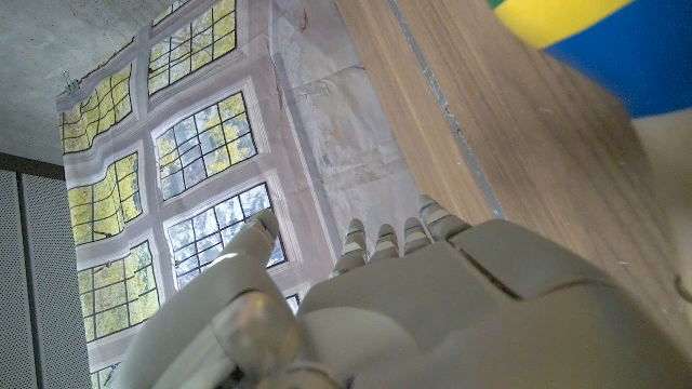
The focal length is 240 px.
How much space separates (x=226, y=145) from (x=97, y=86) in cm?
55.4

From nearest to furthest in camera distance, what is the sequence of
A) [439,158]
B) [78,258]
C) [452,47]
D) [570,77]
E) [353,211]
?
[570,77] → [452,47] → [439,158] → [353,211] → [78,258]

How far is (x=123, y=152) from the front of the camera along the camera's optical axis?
2.151 ft

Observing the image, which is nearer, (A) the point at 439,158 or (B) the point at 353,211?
(A) the point at 439,158

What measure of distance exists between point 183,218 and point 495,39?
640 millimetres

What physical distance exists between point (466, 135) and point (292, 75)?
1.549 feet

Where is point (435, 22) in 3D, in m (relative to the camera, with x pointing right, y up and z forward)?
(0.081, 0.140, 0.205)

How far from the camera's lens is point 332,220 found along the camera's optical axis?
500 mm

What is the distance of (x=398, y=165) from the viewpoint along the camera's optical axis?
510 mm

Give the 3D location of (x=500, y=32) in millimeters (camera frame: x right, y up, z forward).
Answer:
(95, 92, 144)

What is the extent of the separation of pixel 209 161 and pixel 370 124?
1.268ft

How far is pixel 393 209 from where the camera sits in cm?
49.3

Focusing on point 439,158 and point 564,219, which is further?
point 439,158

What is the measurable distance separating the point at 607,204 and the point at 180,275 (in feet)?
2.22

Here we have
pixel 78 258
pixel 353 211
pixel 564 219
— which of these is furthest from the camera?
pixel 78 258

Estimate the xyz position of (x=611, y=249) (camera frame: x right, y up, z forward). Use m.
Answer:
(0.143, -0.023, 0.127)

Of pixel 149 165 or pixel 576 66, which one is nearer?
pixel 576 66

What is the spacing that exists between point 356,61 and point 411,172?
0.929ft

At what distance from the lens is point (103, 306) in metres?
0.60

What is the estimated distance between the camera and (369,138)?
527 millimetres

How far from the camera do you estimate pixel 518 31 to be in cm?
7.1

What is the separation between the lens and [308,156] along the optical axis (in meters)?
0.53

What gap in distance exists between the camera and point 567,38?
0.200 ft
